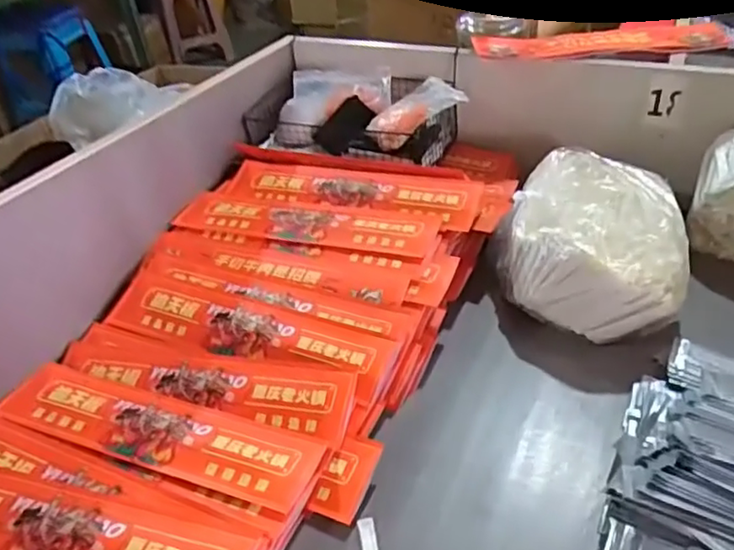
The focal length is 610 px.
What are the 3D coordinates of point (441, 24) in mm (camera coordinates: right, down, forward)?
(126, -421, 1027)

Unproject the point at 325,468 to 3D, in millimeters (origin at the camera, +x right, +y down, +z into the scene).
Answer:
(-35, 167, 533)

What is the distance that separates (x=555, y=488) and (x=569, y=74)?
53.5 cm

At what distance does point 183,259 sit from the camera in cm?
73.7

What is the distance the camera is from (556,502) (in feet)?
1.692

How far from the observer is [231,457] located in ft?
1.779

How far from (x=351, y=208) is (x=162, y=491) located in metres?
0.375

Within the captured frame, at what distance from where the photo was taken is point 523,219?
688mm

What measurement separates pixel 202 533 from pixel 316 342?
204 mm

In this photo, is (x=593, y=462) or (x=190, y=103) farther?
(x=190, y=103)

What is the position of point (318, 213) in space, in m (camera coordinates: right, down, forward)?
(-0.058, -0.075, 0.748)

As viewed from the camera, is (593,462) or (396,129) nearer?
(593,462)

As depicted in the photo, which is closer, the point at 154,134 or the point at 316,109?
the point at 154,134

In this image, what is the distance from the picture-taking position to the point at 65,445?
0.581 meters

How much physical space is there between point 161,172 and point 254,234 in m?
0.140

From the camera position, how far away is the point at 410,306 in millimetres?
631

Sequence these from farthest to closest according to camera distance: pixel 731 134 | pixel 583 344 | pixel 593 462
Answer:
1. pixel 731 134
2. pixel 583 344
3. pixel 593 462

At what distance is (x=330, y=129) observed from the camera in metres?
0.871

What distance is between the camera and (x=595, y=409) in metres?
0.584

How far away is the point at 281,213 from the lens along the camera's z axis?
0.760 meters

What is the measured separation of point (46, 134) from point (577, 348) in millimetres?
863

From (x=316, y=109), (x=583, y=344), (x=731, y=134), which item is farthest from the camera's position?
(x=316, y=109)

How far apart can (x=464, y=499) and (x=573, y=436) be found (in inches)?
4.96
